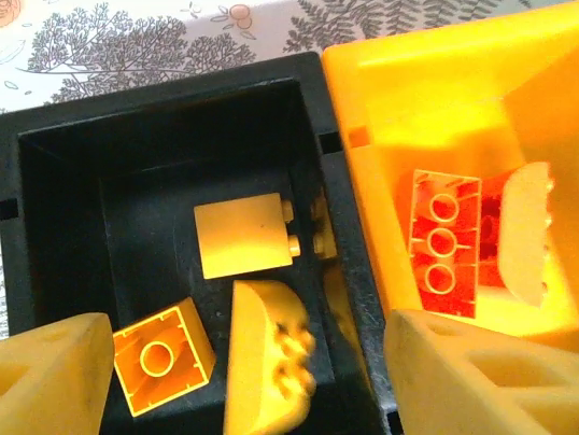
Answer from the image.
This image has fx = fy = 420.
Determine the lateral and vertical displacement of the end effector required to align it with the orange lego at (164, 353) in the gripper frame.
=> 3.3 centimetres left, 6.6 centimetres down
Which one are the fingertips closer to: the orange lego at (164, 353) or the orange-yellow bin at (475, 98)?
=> The orange lego
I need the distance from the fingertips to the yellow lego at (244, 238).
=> ~8.8 centimetres
